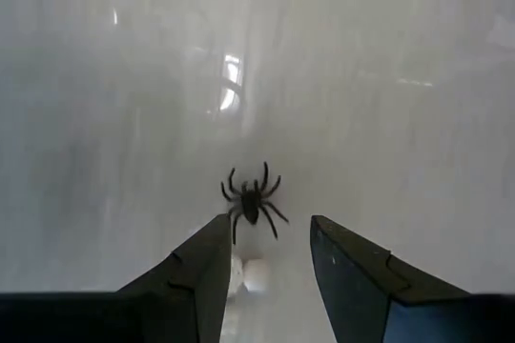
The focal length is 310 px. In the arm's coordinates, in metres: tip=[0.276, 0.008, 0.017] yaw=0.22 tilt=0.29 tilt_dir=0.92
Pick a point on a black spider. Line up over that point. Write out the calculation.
Black spider: pixel (251, 199)
Where the gripper would land: (254, 210)
Offset right in the image ≈ -0.002 m
Offset up in the image ≈ 0.006 m
Image right, in the arm's axes = (cos(yaw), sin(yaw)) = (cos(0.22), sin(0.22)) = (0.976, 0.218)
Image up, in the arm's axes = (-sin(yaw), cos(yaw)) = (-0.218, 0.976)
Move = offset right × image right + offset up × image up = -0.002 × (0.976, 0.218) + 0.006 × (-0.218, 0.976) = (-0.003, 0.005) m
Goal = tip + move = (0.276, 0.008) + (-0.003, 0.005) = (0.273, 0.013) m
Length of the move = √((-0.003)² + 0.005²) = 0.006 m
Lined up already (within 0.02 m)? 0.006 < 0.02, so yes
